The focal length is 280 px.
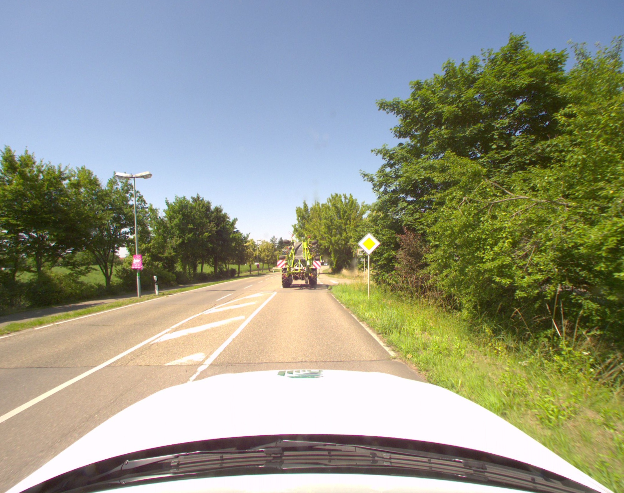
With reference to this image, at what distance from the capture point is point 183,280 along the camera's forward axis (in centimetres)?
2958

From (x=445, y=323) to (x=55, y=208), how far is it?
20.0 meters

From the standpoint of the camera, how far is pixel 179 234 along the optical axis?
99.4 feet

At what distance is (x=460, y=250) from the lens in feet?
16.4

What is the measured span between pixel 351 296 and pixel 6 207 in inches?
748

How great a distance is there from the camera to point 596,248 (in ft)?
10.5

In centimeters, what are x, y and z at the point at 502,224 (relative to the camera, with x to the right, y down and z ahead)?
(300, -33, 468)

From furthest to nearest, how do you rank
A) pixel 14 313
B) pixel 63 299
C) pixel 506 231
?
pixel 63 299 > pixel 14 313 > pixel 506 231

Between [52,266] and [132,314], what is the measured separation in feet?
41.9

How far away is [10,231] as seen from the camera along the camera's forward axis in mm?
14699

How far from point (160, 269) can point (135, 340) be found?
870 inches

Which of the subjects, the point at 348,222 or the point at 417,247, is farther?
the point at 348,222

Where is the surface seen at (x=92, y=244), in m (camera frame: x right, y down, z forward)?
(-14.10, -0.12, 17.19)

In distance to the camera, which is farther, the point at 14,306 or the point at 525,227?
the point at 14,306

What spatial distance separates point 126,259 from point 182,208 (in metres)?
8.20

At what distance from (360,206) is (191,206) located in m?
26.6

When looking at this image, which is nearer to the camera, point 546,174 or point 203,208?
point 546,174

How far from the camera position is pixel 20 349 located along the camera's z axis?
5017mm

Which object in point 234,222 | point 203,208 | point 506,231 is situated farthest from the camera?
point 234,222

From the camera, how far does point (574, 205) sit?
408 cm

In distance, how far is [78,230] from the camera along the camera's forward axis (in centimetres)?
1681

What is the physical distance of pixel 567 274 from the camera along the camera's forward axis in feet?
15.1

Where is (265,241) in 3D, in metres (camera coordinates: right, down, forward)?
(-13.25, -1.20, 77.25)
